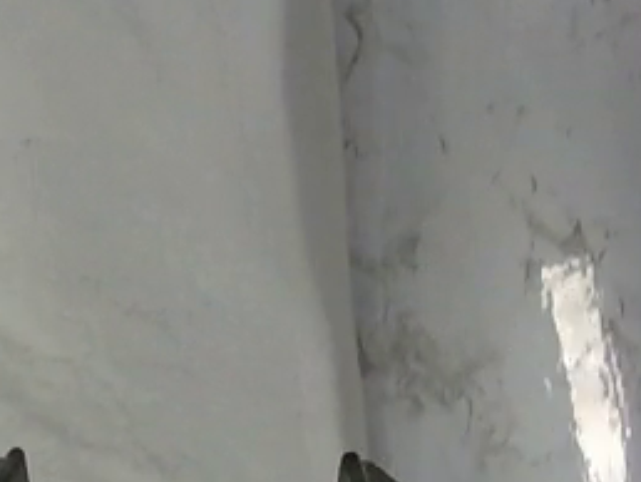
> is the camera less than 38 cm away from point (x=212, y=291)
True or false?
true
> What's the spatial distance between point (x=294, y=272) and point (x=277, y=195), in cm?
1.8
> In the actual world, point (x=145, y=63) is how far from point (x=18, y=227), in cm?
5.1
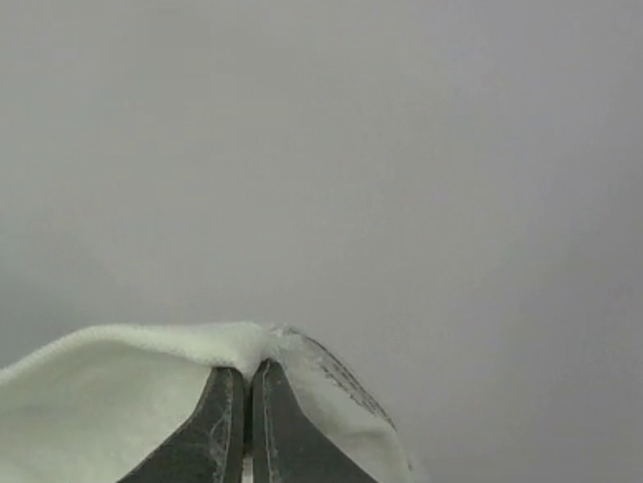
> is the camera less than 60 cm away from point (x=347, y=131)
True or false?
true
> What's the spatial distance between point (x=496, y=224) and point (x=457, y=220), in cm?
1.9
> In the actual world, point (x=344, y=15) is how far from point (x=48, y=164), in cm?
21.4
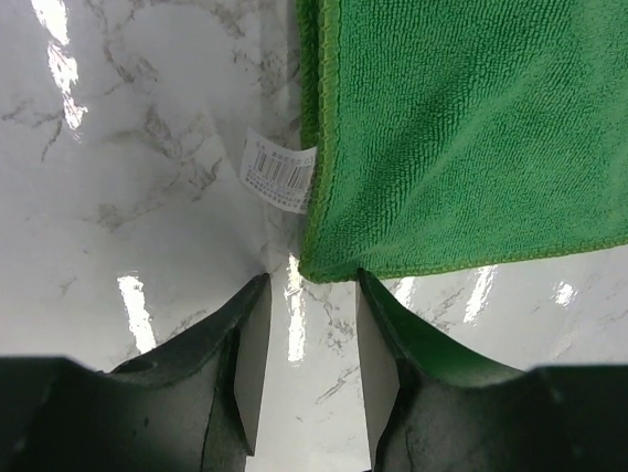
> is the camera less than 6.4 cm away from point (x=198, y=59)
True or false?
false
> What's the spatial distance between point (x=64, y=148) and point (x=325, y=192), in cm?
6.6
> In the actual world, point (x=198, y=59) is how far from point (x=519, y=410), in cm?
9.9
